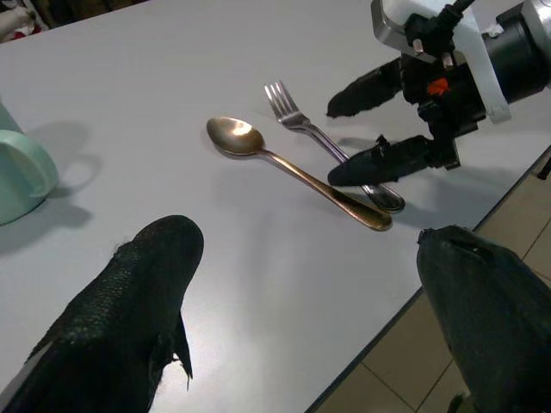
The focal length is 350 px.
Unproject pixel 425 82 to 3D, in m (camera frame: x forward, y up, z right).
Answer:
(0.217, 0.079, 0.091)

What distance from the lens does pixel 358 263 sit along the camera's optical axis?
0.233 m

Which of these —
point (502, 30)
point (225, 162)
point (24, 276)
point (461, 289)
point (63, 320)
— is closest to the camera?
point (63, 320)

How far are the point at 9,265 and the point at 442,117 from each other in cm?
31.2

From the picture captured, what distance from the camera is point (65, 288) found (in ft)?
0.769

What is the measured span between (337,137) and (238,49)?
0.757ft

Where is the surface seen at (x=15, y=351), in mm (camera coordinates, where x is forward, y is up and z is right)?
(207, -84, -157)

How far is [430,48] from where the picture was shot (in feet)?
0.632

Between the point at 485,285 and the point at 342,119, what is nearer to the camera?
the point at 485,285

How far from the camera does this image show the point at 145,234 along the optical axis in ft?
0.277

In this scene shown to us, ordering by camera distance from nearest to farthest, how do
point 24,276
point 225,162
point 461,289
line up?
point 461,289 < point 24,276 < point 225,162

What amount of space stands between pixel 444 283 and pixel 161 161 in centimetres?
27.9

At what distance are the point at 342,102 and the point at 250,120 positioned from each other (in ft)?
0.306

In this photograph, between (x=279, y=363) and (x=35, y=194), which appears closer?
(x=279, y=363)

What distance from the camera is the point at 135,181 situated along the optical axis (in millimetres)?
301

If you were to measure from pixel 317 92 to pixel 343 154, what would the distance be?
10.4 cm

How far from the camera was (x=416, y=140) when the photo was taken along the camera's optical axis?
23.4 centimetres

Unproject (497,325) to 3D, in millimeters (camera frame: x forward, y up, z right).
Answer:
(68, -23, 42)

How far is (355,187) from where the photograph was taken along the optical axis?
0.914 feet

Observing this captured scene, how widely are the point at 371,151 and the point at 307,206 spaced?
6.2cm

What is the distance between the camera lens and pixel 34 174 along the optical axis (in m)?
0.259

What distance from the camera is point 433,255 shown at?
0.302 ft
